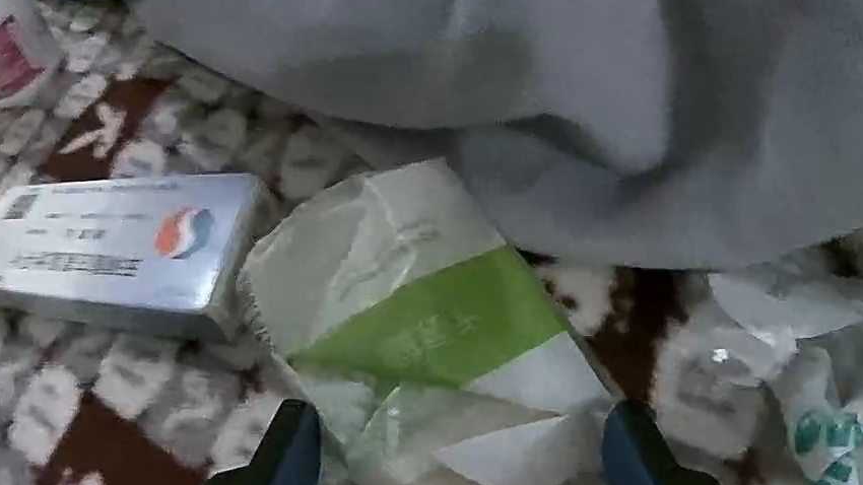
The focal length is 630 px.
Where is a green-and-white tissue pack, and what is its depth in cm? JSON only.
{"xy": [459, 400], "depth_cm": 11.6}
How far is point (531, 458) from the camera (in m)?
0.11
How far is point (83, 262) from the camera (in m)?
0.16
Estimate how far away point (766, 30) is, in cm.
9.1
